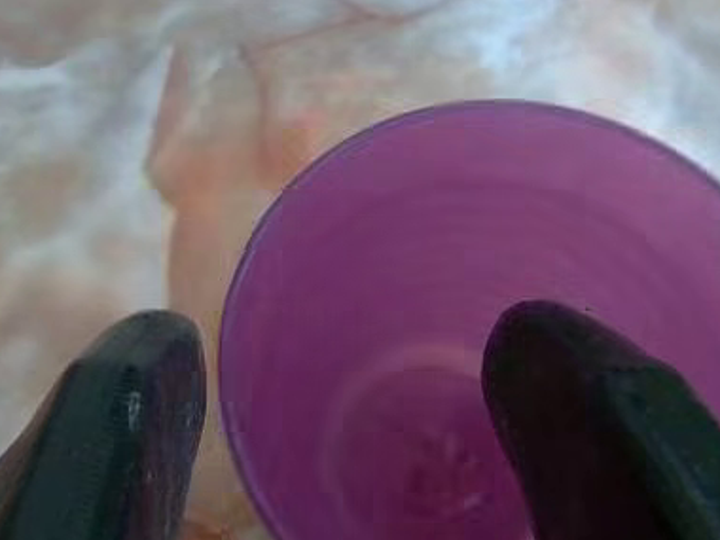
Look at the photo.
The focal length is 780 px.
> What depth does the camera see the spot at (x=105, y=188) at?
About 21.0 centimetres from the camera.
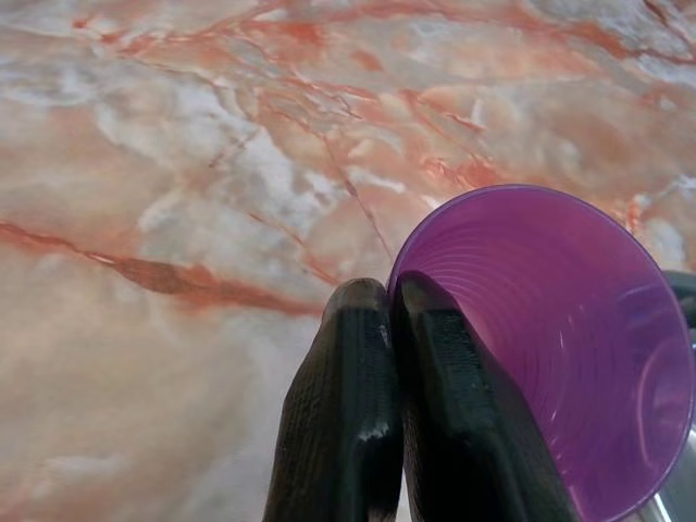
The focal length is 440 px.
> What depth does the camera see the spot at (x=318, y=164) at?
About 27.4 centimetres from the camera.
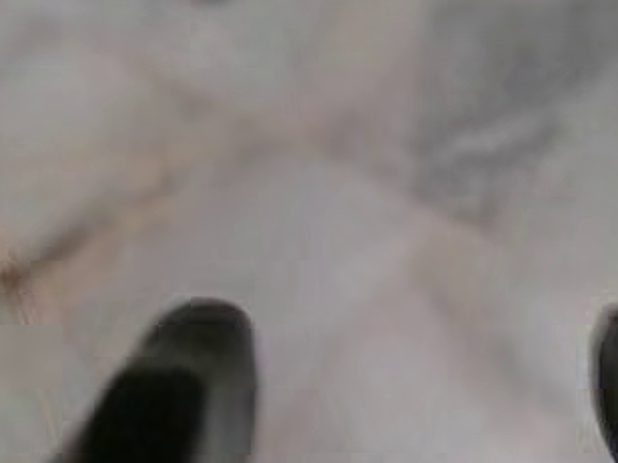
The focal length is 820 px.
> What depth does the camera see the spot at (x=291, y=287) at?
About 66.5 centimetres from the camera.
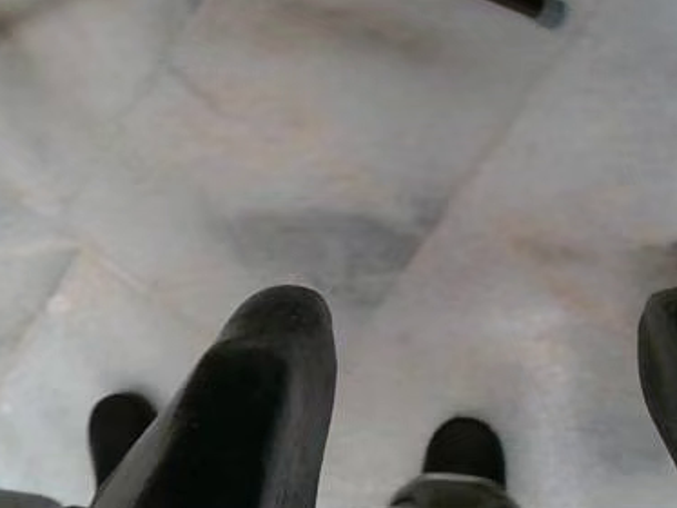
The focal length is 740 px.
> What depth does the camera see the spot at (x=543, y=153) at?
About 64.5 centimetres from the camera.
